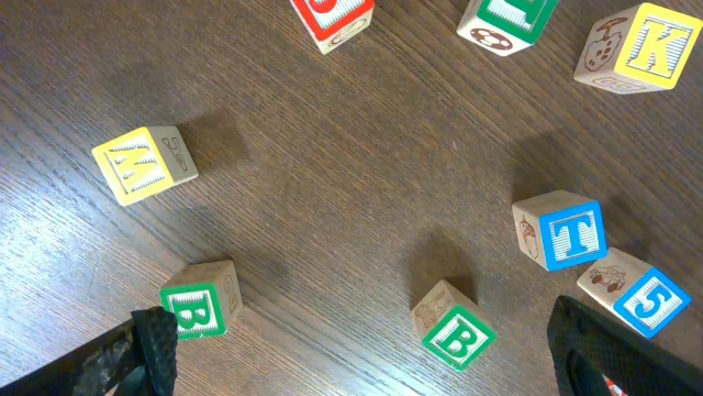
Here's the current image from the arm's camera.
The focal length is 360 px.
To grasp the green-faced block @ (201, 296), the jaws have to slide left.
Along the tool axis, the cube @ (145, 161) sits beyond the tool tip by 9 centimeters.
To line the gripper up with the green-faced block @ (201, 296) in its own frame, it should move 8 centimeters left and 5 centimeters down.
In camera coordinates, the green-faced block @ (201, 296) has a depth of 18 centimeters.
